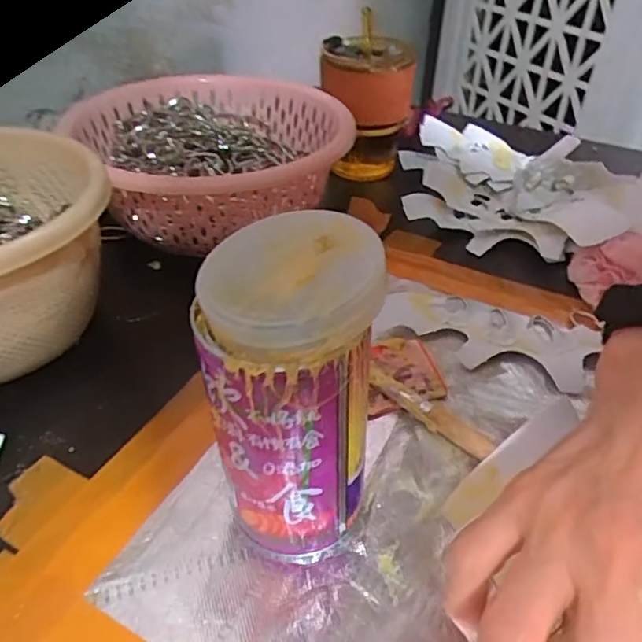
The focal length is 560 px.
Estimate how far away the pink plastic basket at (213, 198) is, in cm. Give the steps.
Edges: (54, 128), (356, 126)
Physical size ≈ 26.5 cm
Size in pixels = √((356 − 54)² + (128 − 126)²) = 302 px
Distance = focal length × physical size ÷ size in pixels = 560 × 26.5 ÷ 302 = 49.1 cm
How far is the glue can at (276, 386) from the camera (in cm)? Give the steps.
Edges: (310, 211), (270, 553)
Physical size ≈ 14.6 cm
Size in pixels = √((310 − 270)² + (553 − 211)²) = 344 px
Distance = focal length × physical size ÷ size in pixels = 560 × 14.6 ÷ 344 = 23.8 cm
